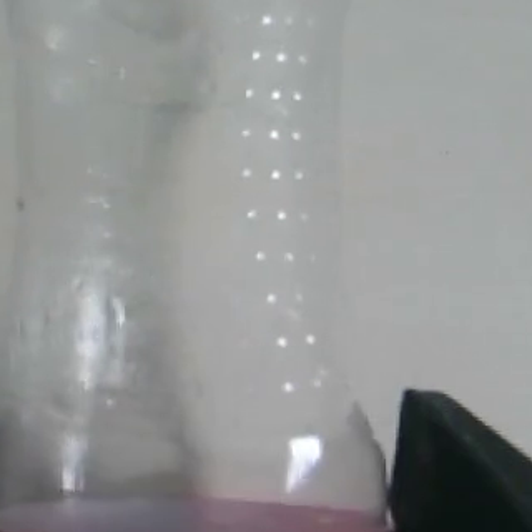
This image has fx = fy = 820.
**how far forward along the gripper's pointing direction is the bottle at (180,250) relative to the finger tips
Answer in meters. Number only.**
0.055

